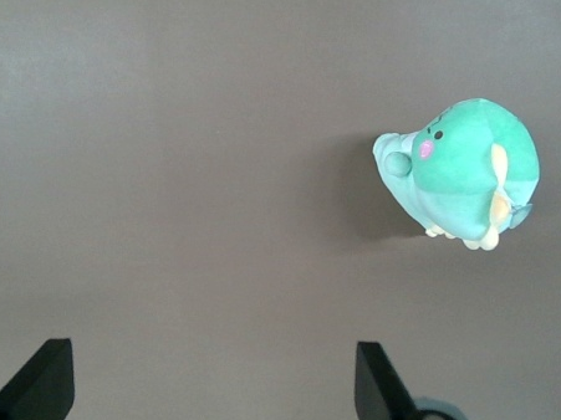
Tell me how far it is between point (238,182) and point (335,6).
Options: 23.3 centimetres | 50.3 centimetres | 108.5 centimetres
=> 23.3 centimetres
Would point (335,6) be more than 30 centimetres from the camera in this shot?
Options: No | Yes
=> Yes
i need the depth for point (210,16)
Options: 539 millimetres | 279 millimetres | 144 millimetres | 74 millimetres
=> 539 millimetres
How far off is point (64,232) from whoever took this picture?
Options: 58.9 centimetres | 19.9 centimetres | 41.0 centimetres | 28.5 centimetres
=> 58.9 centimetres
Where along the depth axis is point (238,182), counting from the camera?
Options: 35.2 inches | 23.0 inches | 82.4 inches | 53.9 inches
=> 23.0 inches
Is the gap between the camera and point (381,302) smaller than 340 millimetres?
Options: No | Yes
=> No
